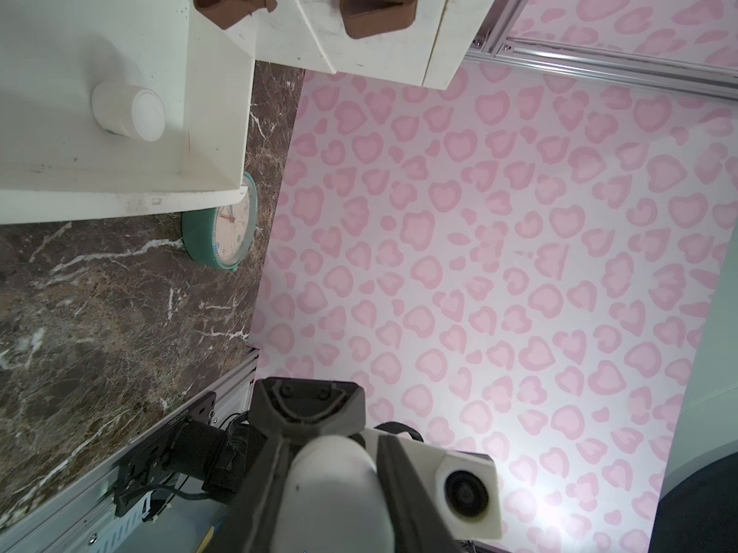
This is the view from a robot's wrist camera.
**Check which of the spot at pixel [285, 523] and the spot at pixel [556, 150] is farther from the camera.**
The spot at pixel [556, 150]

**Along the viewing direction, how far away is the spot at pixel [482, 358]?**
727 millimetres

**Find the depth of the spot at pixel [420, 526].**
66 millimetres

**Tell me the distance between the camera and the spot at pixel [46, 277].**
197 millimetres

